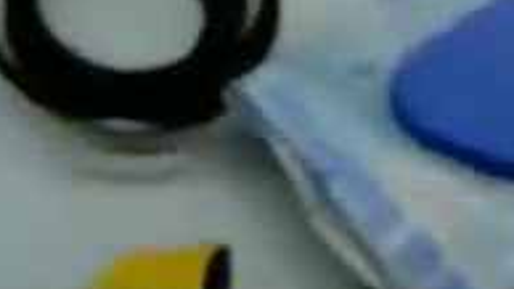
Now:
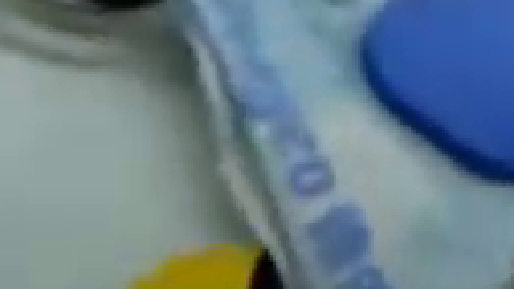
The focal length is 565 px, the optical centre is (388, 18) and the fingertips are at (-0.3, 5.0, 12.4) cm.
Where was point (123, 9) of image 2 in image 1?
[188, 126]
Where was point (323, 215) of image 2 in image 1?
[402, 242]
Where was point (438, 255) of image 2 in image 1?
[496, 251]
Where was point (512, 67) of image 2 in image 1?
out of view
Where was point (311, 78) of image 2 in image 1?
[362, 137]
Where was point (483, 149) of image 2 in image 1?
[509, 158]
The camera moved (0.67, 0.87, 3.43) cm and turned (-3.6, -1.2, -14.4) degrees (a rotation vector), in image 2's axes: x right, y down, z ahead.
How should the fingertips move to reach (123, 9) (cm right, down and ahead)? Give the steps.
Same point in image 1: (188, 126)
Lens distortion: too large to triangulate
Estimated depth: about 13.5 cm
Right of the camera: about -6.9 cm
Down from the camera: about -0.2 cm
Offset = (right, down, depth) - fingertips = (-6.9, -0.2, 13.5) - (-0.3, 5.0, 12.4) = (-6.6, -5.2, 1.1) cm
Between the fingers? no
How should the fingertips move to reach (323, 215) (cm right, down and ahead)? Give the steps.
Same point in image 1: (402, 242)
Lens distortion: large, but it mostly cancels out here
Corrected for the turn = (402, 242) rotated by (3.6, 1.2, 14.4) degrees = (363, 200)
Parallax in x = 363 - 323 = 40 px
Pixels from centre = 363 - 388 = -25 px
Depth = (focal length * move right - pixels from centre * move ahead) / parallax = (565 * 0.67 - (-25) * 3.43) / 40 = (378.55 - (-85.75)) / 40 = 464.3 / 40 = 11.6 cm
Right of the camera: about -1.4 cm
Down from the camera: about 4.3 cm
Offset = (right, down, depth) - fingertips = (-1.4, 4.3, 11.6) - (-0.3, 5.0, 12.4) = (-1.1, -0.7, -0.8) cm
Between the fingers? yes
